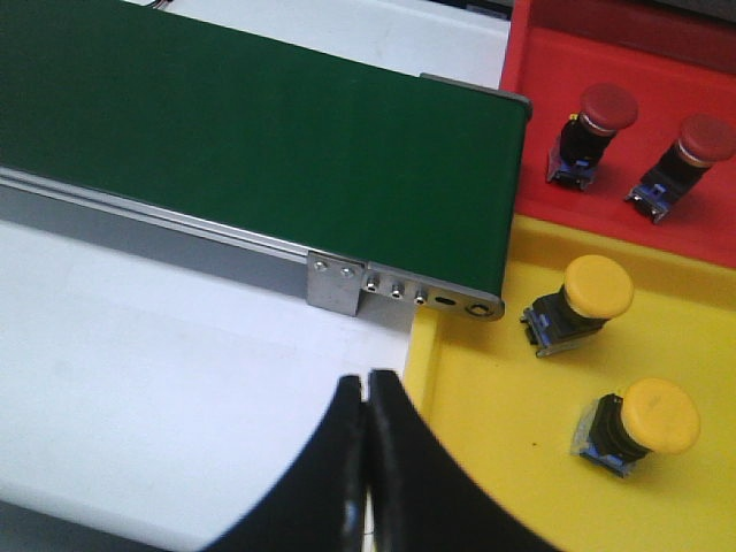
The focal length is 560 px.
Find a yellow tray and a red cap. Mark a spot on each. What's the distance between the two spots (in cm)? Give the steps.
Yellow tray: at (504, 407), depth ~ 34.6 cm
Red cap: at (610, 106), depth ~ 37.1 cm
Gap in the image plane ~ 20.4 cm
Depth gap = 37.1 - 34.6 = 2.5 cm
Straight-line distance = sqrt(gap in the image plane**2 + depth gap**2) = sqrt(20.4**2 + 2.5**2) = 20.6 cm
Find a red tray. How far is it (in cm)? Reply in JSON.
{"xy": [673, 58], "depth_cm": 51.3}
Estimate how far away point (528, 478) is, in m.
0.33
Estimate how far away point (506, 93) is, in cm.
37.9
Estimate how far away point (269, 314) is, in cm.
36.5
